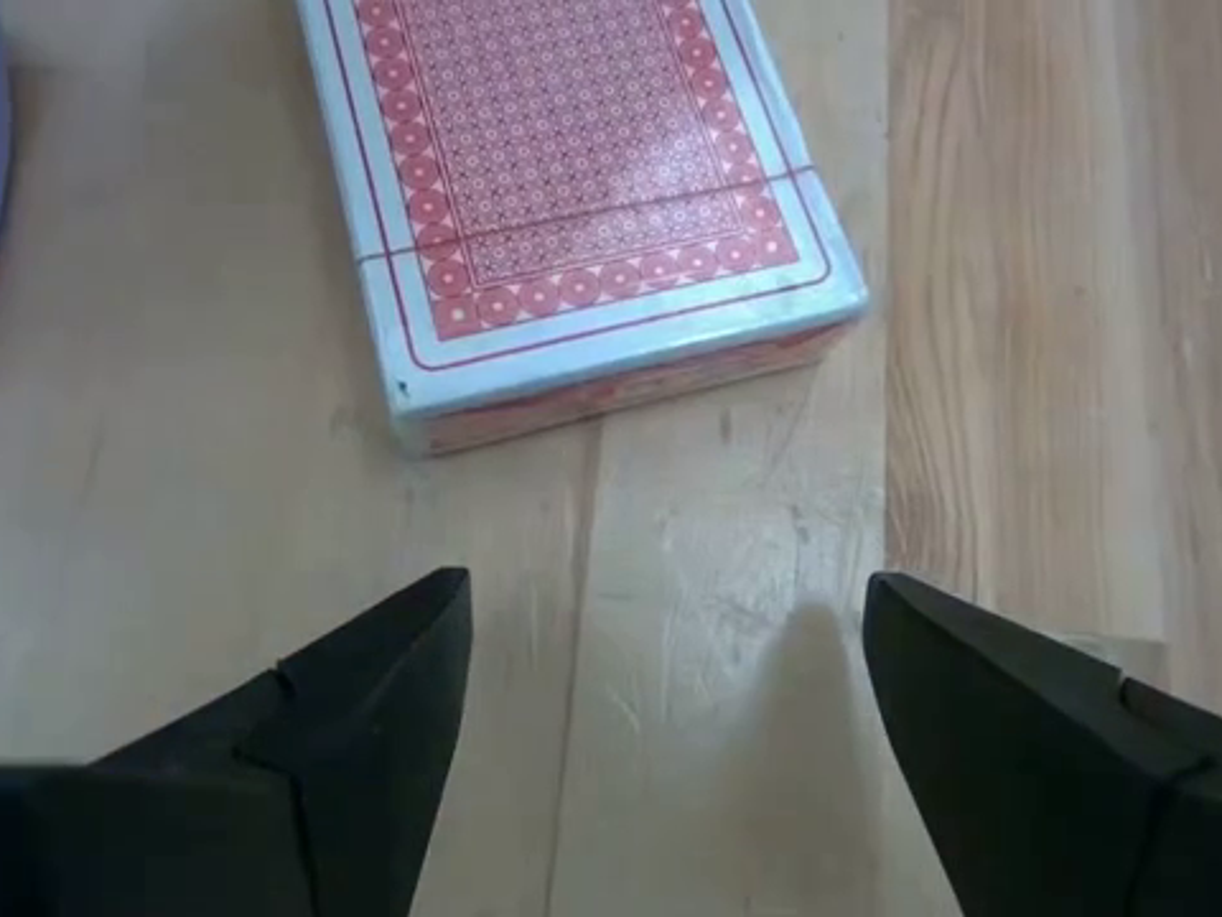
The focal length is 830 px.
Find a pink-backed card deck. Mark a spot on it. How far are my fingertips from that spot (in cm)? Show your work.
Where the fingertips would meet: at (674, 602), depth ≈ 10.9 cm
Pink-backed card deck: at (607, 263), depth ≈ 11.2 cm
Ahead = object depth − fingertip depth = 11.2 − 10.9 = 0.3 cm
Right of the fingertips ≈ -0.9 cm
Down from the fingertips ≈ -4.5 cm
Total distance = √(ahead² + right² + down²) = √(0.3² + (-0.9)² + (-4.5)²) = 4.6 cm
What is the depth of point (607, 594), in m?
0.118
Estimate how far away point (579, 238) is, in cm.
11.3
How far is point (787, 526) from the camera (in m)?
0.123
